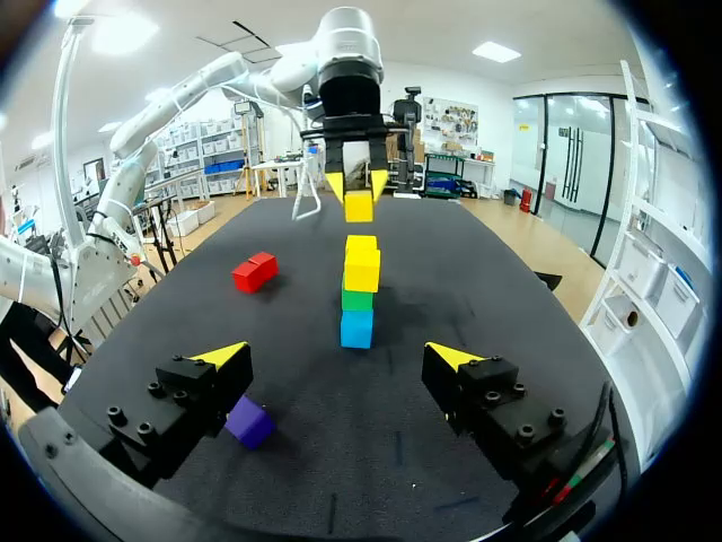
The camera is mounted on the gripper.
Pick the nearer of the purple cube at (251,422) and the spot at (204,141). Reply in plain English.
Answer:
The purple cube at (251,422), it seems.
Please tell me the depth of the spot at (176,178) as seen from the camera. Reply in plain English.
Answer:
Depth: 244 cm.
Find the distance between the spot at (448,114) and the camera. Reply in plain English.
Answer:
Around 360 cm.
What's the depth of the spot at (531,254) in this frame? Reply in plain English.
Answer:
About 200 cm.
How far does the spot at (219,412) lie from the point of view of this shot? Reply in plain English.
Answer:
7 cm or so.
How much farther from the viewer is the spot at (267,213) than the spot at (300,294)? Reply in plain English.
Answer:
31 cm more distance.
